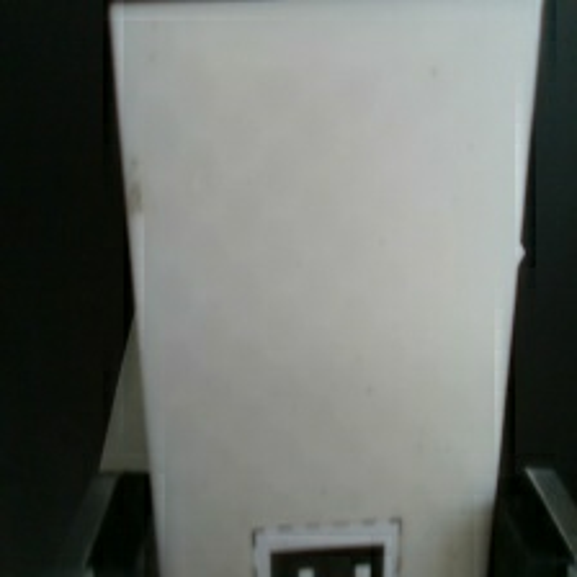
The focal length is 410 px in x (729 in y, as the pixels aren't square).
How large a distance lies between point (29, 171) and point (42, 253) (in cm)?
2.4

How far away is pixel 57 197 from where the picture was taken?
20.8 cm

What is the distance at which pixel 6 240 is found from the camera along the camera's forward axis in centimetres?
20.7

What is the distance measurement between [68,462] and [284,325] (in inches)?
8.49

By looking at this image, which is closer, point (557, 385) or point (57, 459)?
point (57, 459)

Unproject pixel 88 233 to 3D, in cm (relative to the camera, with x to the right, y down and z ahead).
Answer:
(-10.7, -1.5, 21.4)

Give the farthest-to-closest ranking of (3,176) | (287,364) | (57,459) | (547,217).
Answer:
(547,217), (57,459), (3,176), (287,364)

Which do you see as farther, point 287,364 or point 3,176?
point 3,176

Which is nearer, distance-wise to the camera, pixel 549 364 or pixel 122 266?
pixel 122 266

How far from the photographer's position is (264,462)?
0.238 ft

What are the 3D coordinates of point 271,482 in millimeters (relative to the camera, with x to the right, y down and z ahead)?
(-4, 20, 73)

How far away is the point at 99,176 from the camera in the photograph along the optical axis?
0.21 meters

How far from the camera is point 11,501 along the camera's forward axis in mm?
231

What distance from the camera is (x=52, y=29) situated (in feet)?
0.64

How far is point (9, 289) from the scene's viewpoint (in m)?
0.21

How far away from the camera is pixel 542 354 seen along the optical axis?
0.29m

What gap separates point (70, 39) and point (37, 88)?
21 mm

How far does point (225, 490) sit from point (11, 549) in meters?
0.23

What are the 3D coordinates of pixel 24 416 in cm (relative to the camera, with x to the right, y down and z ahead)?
(-14.8, 4.1, 22.4)

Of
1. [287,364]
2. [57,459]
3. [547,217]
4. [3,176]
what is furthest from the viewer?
[547,217]

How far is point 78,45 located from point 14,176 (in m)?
0.05

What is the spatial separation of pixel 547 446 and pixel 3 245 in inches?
14.20

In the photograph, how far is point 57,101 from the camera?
0.20 meters
